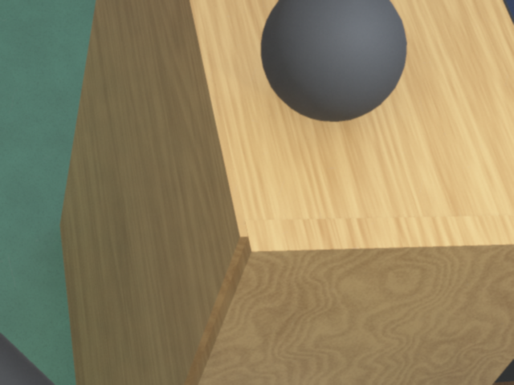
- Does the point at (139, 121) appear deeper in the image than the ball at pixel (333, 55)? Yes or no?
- yes
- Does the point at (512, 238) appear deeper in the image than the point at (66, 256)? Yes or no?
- no
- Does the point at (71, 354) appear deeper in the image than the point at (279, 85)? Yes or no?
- yes
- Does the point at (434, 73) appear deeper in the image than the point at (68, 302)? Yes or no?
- no
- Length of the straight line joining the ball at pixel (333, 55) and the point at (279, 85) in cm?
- 3.2 cm
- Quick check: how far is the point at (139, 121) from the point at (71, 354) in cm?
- 36.6 cm
